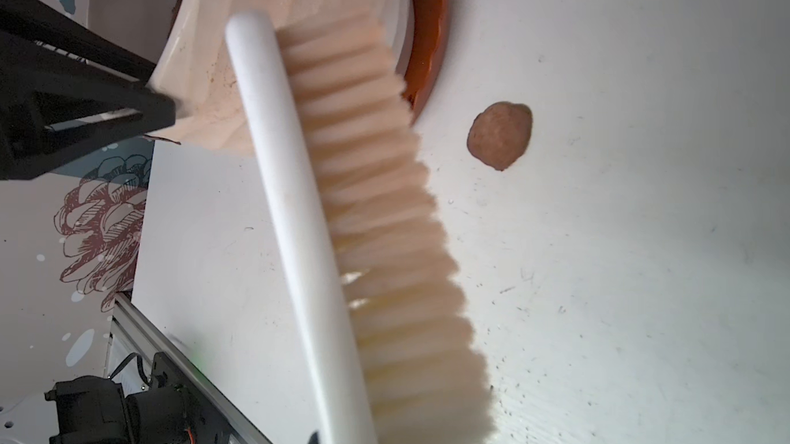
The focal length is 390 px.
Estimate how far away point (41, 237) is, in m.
0.616
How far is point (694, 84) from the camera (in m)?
0.190
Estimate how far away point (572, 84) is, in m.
0.227
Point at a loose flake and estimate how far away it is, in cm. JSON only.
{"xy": [500, 134], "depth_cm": 25.1}
